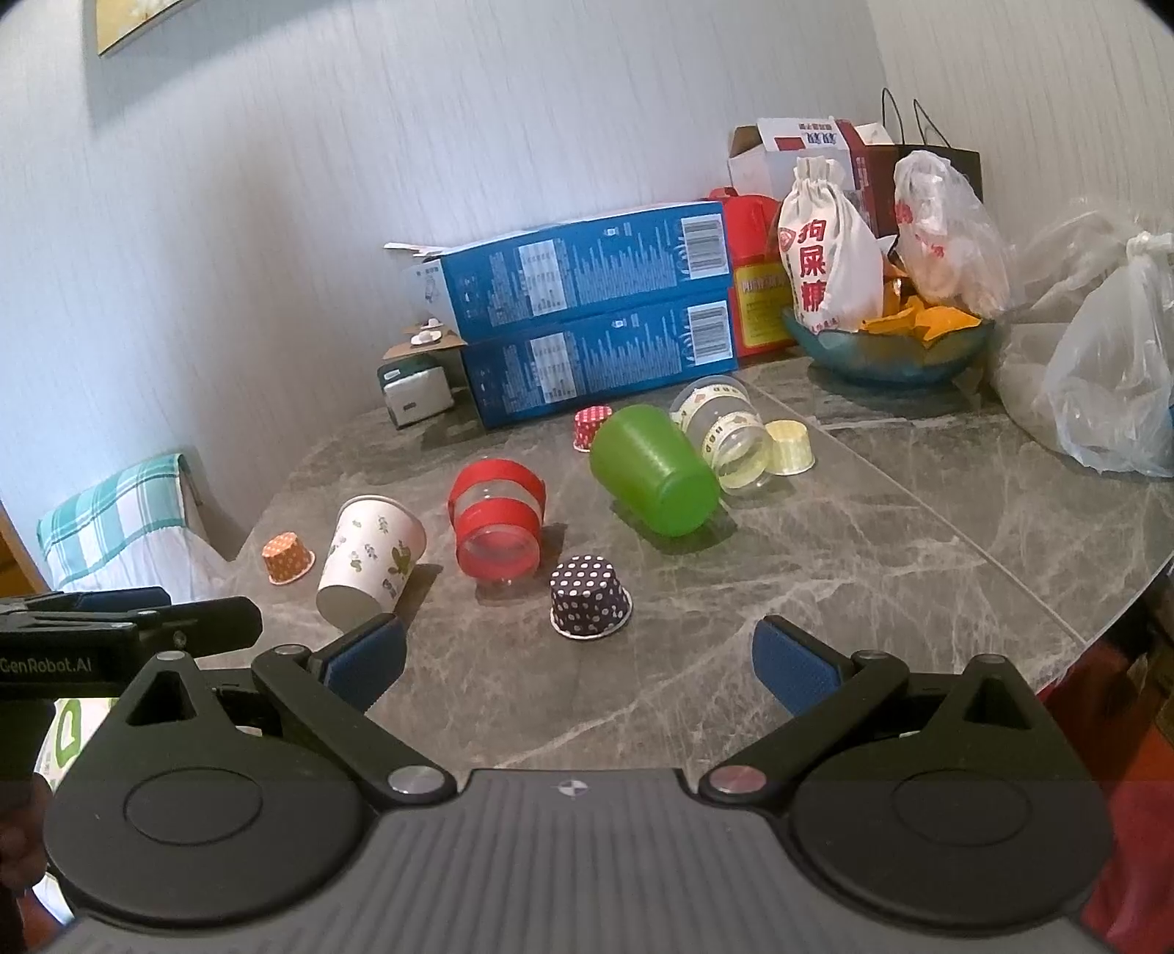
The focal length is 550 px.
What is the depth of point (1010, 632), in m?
0.22
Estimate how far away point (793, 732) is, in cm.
6.6
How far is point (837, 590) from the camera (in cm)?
29.1
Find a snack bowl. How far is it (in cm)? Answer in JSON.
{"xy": [892, 346], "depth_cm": 42.6}
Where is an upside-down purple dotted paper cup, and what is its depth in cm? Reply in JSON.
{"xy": [589, 595], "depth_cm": 29.8}
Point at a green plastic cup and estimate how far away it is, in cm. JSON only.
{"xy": [654, 470], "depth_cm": 35.4}
